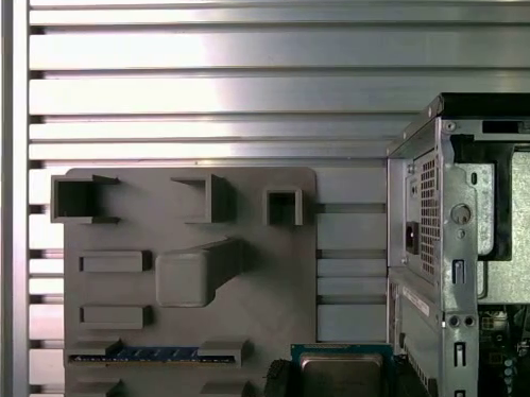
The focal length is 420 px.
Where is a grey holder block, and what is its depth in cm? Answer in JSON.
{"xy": [188, 276], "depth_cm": 22.1}
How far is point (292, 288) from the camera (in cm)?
36.1
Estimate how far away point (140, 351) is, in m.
0.351
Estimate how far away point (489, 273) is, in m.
0.206
